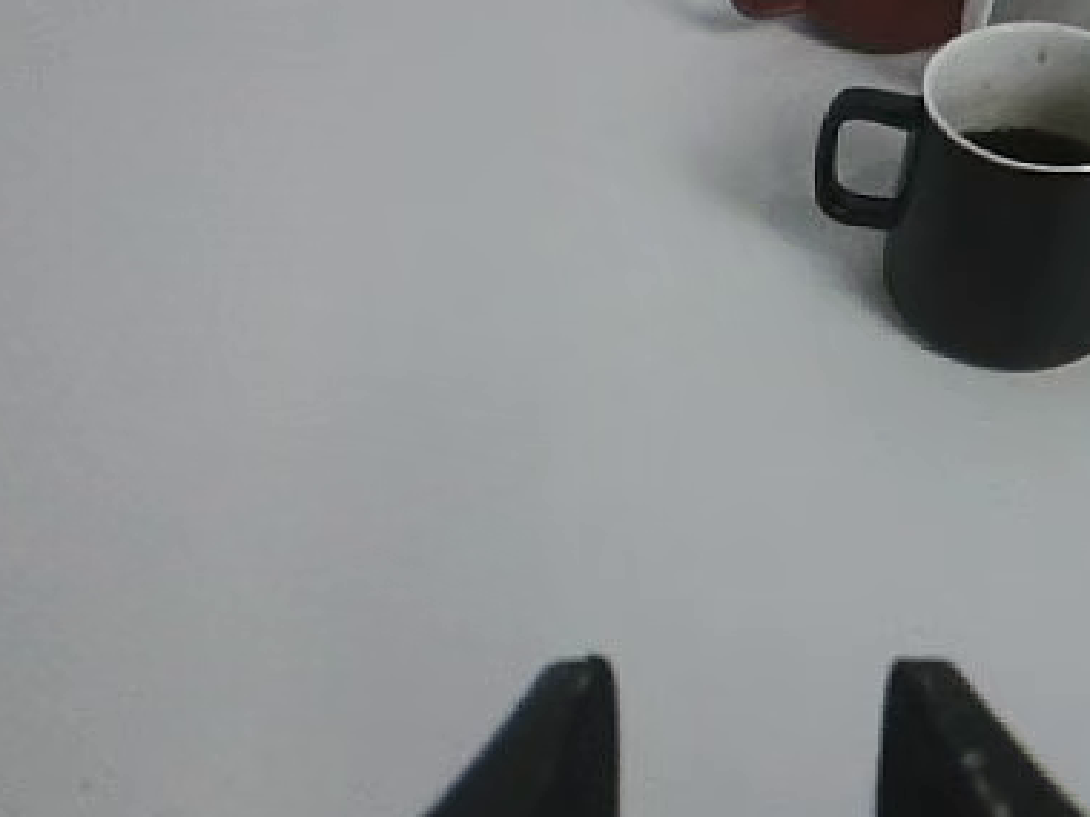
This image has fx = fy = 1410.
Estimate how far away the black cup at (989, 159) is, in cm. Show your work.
Physical size ~ 11.4 cm
Edges: (952, 353), (1015, 24)
Size in pixels = sqrt((1015 - 952)**2 + (353 - 24)**2) = 335 px
Distance from the camera = focal length * physical size / size in pixels = 1410 * 11.4 / 335 = 48.0 cm
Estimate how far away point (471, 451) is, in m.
0.46
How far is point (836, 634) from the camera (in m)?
0.41
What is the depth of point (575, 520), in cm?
44.1
